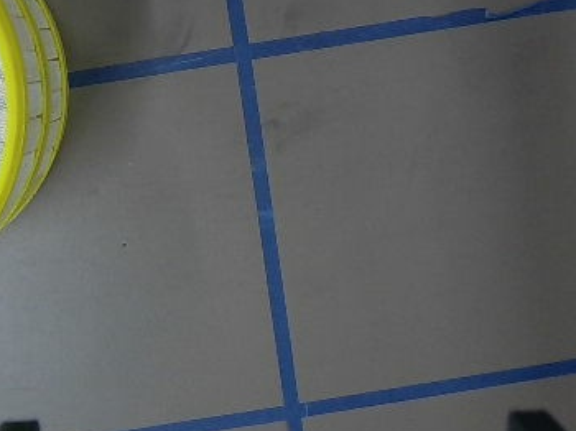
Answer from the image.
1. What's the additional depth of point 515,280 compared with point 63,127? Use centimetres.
7.3 cm
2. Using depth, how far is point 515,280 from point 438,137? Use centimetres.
10.9 cm
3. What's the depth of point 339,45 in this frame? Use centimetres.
47.1 cm
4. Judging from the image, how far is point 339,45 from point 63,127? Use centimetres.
17.7 cm
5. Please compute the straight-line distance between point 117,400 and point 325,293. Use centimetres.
15.3 cm
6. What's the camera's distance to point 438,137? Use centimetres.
49.1 cm
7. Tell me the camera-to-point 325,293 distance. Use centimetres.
50.5 cm
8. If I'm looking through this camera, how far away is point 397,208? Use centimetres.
49.8 cm
